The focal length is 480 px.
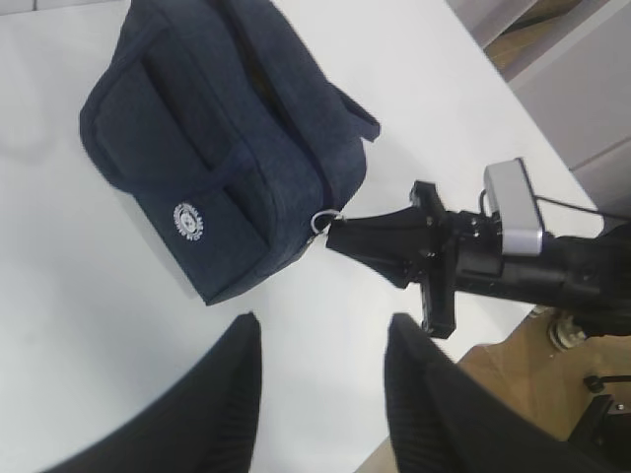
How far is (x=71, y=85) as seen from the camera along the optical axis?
49.7 centimetres

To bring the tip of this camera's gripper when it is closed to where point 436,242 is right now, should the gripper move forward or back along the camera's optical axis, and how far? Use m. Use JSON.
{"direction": "forward", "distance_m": 0.215}

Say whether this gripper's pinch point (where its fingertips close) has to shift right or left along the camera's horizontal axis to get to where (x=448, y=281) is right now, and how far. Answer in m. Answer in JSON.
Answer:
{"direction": "right", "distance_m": 0.087}

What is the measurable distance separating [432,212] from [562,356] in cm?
160.9

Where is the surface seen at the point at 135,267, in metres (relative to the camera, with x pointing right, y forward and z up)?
(-0.167, 0.451, -0.043)

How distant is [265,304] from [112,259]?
146 mm

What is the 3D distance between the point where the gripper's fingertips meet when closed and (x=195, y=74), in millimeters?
244

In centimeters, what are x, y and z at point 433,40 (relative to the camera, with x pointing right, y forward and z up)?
(18.9, 78.4, 28.9)

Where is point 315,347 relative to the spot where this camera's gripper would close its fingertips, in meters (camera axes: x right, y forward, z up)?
(-0.002, 0.338, -0.088)

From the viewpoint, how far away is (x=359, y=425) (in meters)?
0.449

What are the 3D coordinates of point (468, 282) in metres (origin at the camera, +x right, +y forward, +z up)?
(0.109, 0.345, -0.044)

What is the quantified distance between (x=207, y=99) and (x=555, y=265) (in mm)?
260

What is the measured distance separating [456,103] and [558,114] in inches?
21.39

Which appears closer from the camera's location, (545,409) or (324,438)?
(324,438)

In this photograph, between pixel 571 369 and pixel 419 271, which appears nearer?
pixel 419 271

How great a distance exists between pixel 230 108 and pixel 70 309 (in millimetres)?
238

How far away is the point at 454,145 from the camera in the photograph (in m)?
0.687

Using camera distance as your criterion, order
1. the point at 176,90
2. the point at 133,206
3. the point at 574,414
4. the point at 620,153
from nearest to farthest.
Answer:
the point at 176,90
the point at 133,206
the point at 620,153
the point at 574,414

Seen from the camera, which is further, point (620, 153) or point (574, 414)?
point (574, 414)

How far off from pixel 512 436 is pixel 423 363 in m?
0.024

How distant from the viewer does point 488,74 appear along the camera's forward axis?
2.685ft

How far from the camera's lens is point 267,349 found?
0.435m

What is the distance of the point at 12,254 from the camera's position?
0.417m

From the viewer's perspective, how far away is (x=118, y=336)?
42.1 centimetres

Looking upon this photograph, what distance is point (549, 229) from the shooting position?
70.4cm

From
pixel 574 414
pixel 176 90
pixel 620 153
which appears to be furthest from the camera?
pixel 574 414

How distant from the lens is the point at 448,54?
2.587 ft
